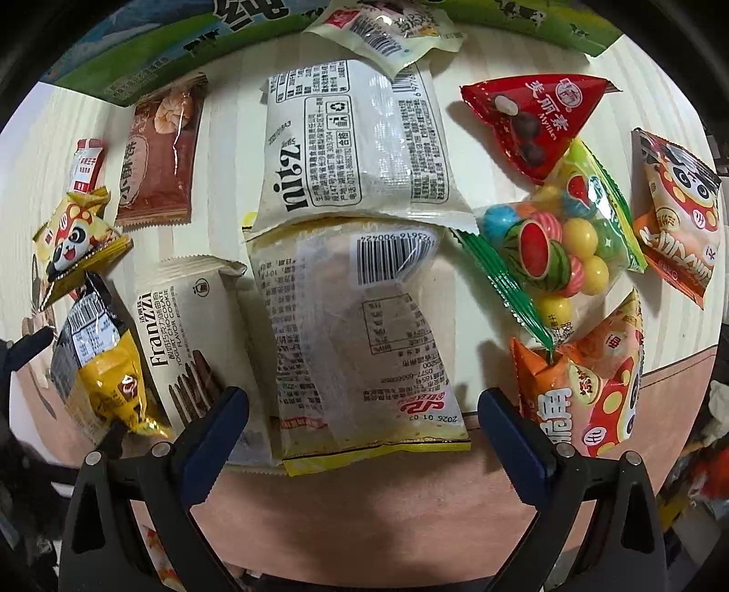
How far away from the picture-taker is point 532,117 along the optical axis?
3.25 inches

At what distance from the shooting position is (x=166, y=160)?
0.104 meters

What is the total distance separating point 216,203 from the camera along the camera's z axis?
11.1 cm

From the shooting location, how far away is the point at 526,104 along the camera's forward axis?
8.1 cm
